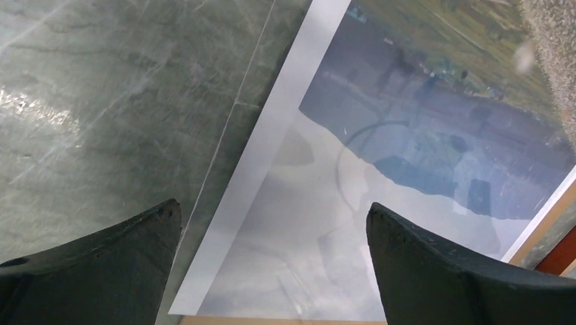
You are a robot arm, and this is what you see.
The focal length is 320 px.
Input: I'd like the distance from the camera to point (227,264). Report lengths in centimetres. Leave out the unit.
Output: 18.2
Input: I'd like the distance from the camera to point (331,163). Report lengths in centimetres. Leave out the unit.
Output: 17.5
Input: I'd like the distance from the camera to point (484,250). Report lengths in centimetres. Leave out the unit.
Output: 27.7
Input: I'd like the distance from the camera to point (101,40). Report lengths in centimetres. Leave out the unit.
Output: 12.0
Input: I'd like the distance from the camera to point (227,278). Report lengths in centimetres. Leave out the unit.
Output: 18.7
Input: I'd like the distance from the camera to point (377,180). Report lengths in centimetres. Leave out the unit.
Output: 19.3
